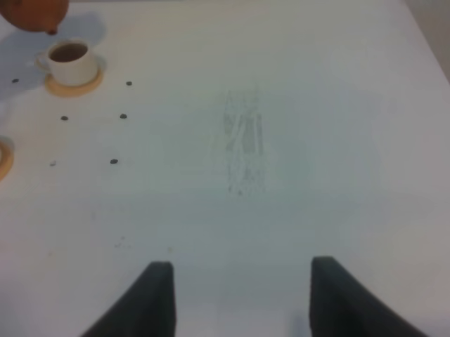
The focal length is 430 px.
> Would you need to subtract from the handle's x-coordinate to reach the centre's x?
no
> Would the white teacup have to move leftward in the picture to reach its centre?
no
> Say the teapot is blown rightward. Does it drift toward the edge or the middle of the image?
the middle
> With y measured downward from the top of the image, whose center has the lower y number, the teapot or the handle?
the teapot
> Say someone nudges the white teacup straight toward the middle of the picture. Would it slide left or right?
right
